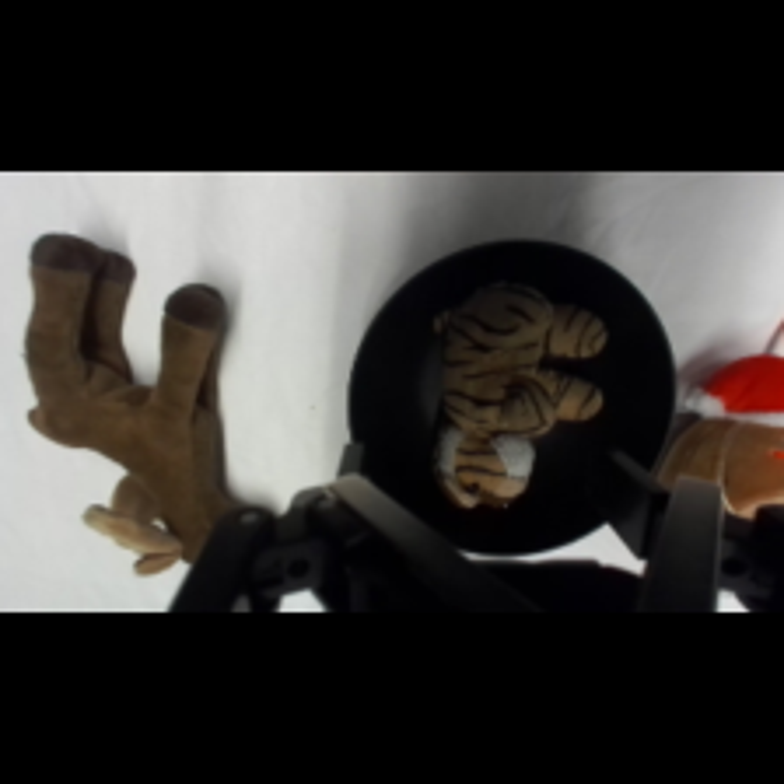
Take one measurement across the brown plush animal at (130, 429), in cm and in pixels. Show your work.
Real span ≈ 19.8 cm
Opposite edges: (121, 253), (139, 571)
Apparent span = √((139 - 121)² + (571 - 253)²) = 319 px
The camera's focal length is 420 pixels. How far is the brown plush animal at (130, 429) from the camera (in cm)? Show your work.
Distance = focal length × real span / apparent span = 420 × 19.8 / 319 = 26.1 cm
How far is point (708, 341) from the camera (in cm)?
27.3
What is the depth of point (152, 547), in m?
0.26
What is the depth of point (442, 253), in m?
0.27
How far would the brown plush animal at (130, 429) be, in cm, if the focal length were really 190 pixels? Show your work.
Distance = focal length × real span / apparent span = 190 × 19.8 / 319 = 11.8 cm
